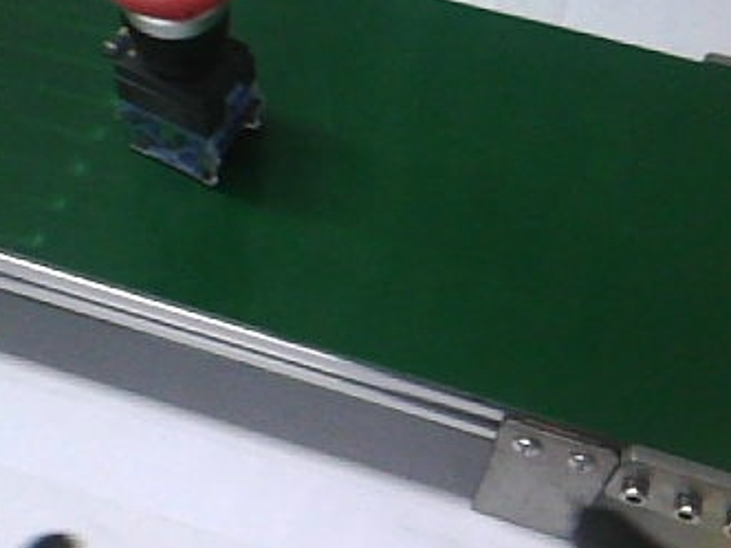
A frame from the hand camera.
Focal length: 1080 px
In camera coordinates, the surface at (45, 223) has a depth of 33.2 centimeters.
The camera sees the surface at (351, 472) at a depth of 36.9 centimeters.
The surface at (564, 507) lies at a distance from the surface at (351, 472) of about 7.4 centimeters.
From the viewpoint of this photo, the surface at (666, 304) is 32.8 centimeters away.
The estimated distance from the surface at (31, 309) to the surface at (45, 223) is 7.4 centimeters.
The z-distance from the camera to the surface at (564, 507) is 33.7 centimeters.
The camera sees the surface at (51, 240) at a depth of 32.9 centimeters.
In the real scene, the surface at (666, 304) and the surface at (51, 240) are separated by 18.6 centimeters, point to point.
